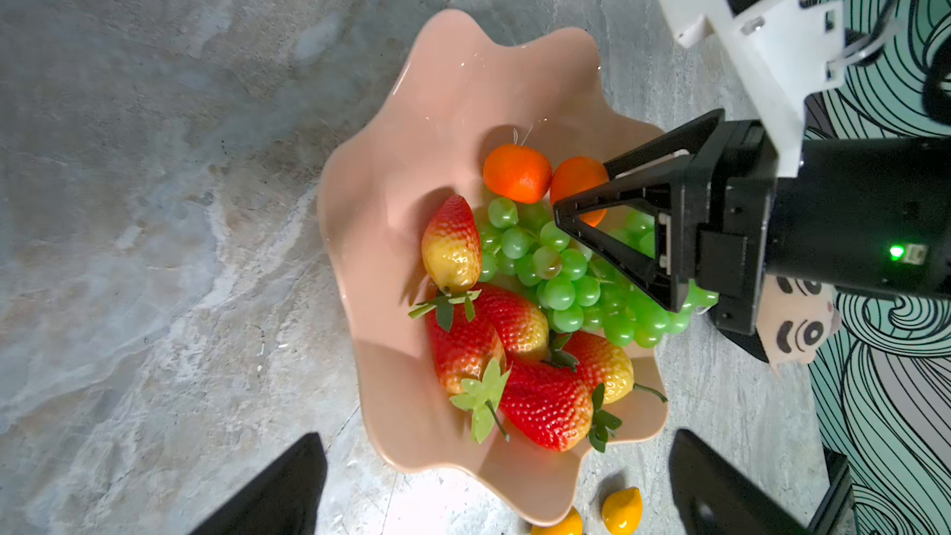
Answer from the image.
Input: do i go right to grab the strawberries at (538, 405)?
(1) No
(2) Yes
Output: 2
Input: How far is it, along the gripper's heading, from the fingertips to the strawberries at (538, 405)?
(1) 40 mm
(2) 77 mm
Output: 2
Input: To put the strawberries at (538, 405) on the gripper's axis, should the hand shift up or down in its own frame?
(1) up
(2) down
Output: 2
